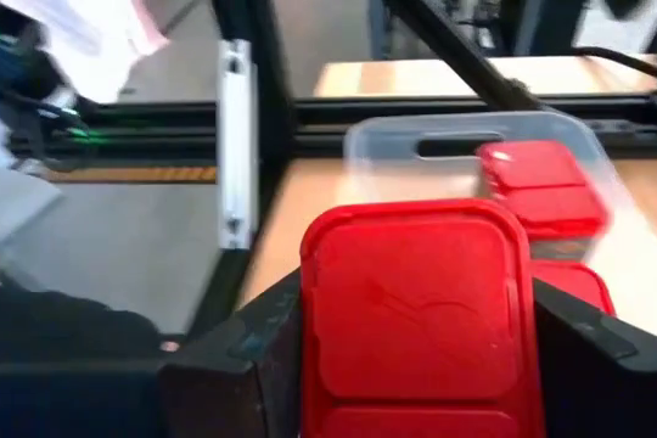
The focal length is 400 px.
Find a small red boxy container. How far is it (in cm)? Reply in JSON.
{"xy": [419, 348], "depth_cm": 7.6}
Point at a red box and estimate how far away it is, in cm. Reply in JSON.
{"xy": [571, 275], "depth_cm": 15.0}
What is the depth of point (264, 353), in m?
0.062
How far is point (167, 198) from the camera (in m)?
0.339
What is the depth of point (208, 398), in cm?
4.3
